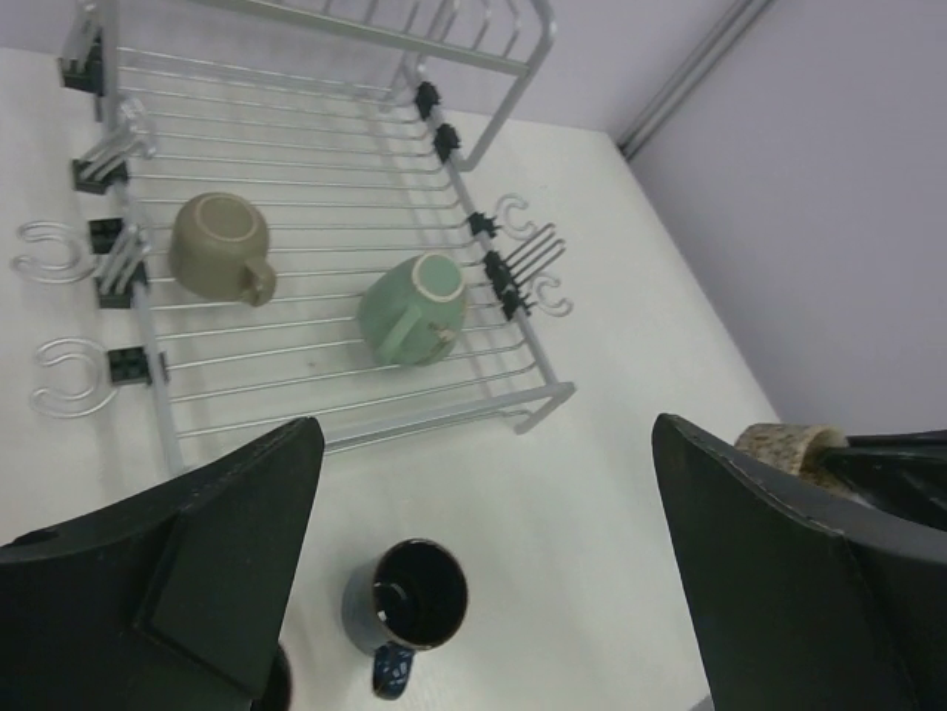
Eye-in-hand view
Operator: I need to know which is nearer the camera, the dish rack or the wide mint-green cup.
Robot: wide mint-green cup
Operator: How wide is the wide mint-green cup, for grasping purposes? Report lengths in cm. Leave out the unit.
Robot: 8.4
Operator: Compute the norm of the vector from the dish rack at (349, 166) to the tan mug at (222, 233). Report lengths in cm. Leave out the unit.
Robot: 25.6
